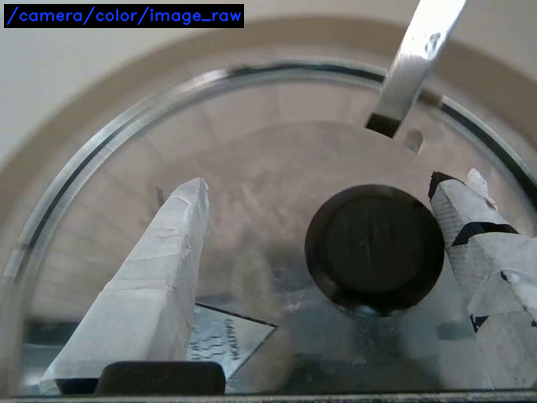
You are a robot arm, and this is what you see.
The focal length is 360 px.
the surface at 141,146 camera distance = 7 inches
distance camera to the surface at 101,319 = 3 inches
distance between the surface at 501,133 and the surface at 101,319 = 7 inches
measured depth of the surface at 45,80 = 9 inches
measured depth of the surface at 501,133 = 6 inches
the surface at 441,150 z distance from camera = 7 inches
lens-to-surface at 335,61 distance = 8 inches
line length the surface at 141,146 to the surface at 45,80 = 3 inches
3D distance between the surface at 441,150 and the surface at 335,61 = 3 inches
